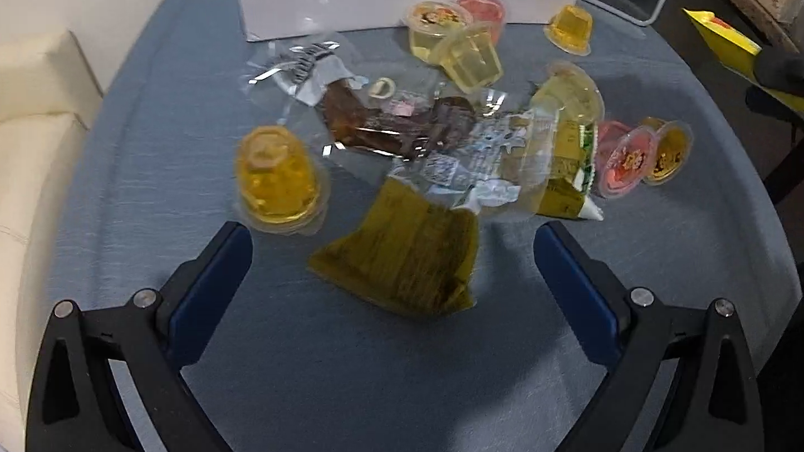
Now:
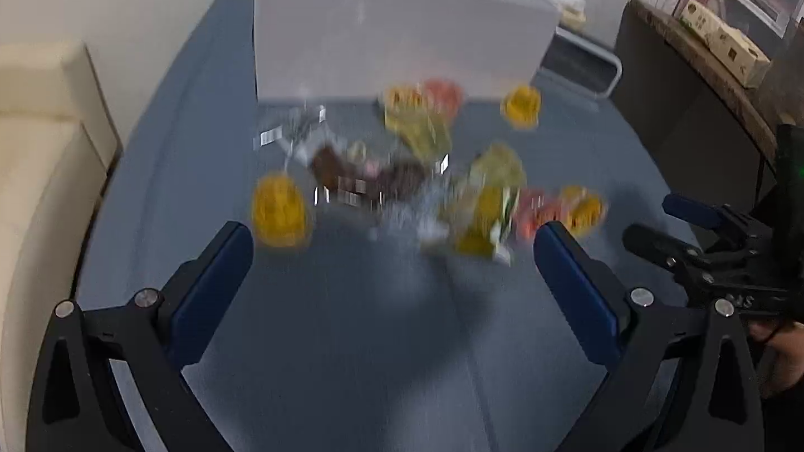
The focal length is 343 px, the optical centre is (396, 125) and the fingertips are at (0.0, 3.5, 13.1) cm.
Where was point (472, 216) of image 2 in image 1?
[548, 161]
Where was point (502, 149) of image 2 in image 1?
[569, 73]
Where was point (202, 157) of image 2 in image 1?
[178, 114]
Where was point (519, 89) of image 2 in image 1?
[565, 9]
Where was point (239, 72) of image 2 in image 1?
[223, 16]
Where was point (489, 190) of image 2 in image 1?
[565, 125]
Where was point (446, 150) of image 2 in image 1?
[495, 78]
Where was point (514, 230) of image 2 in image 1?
[597, 178]
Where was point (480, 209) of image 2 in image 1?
[557, 150]
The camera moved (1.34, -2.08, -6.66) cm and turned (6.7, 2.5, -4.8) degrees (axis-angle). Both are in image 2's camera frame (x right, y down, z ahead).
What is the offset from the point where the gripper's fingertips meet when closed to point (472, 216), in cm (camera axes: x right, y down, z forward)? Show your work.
Match in image 1: (548, 161)
Lens distortion: too large to triangulate
Depth: about 21.8 cm
Right of the camera: about 5.1 cm
Down from the camera: about 6.1 cm
From the fingertips = (right, down, depth) - fingertips = (5.1, 6.1, 21.8) - (0.0, 3.5, 13.1) = (5.1, 2.6, 8.7) cm
If I closed now, would that point be between the fingertips? no
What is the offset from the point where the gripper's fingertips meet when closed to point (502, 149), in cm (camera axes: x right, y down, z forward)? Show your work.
Match in image 1: (569, 73)
Lens distortion: too large to triangulate
Depth: about 26.7 cm
Right of the camera: about 8.6 cm
Down from the camera: about 2.0 cm
From the fingertips = (right, down, depth) - fingertips = (8.6, 2.0, 26.7) - (0.0, 3.5, 13.1) = (8.6, -1.5, 13.6) cm
If I closed now, would that point be between the fingertips? no
